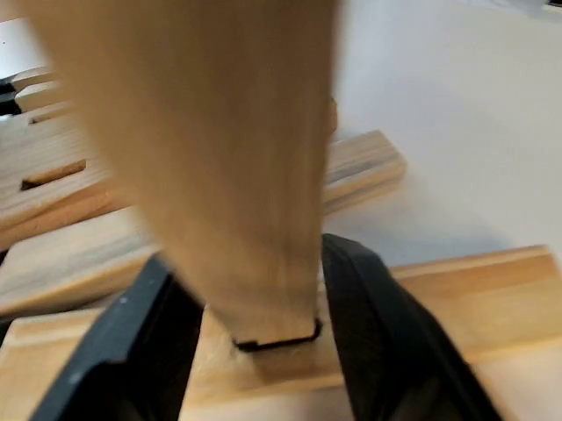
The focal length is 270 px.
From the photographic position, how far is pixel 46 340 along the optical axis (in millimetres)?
102

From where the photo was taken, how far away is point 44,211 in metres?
0.145

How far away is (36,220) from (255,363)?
14.3cm

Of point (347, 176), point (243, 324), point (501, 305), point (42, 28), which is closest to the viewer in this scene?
point (42, 28)

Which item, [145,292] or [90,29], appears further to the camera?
[145,292]

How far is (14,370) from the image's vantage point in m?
0.095

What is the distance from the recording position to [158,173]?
0.049 metres

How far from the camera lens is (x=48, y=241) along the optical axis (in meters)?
0.135

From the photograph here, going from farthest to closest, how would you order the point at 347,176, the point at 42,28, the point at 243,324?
1. the point at 347,176
2. the point at 243,324
3. the point at 42,28

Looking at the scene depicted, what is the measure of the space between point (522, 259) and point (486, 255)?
0.014m

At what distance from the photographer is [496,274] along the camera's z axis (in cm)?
11.0

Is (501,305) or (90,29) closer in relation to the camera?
(90,29)

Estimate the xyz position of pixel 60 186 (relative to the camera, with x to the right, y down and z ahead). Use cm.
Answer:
(-12.0, -2.2, 15.0)

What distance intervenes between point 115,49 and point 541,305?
15.3 centimetres

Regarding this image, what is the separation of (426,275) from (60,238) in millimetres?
175

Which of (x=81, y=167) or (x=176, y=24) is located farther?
(x=81, y=167)

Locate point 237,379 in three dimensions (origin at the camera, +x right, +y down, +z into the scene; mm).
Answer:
(-12, 52, 90)

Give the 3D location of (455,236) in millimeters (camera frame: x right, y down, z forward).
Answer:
(91, 5, 133)

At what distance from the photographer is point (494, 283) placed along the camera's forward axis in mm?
108

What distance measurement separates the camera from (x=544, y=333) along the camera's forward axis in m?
0.097

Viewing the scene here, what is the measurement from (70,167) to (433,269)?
20.7 cm

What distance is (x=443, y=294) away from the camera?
4.21 inches

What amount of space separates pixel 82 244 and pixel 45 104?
210 mm
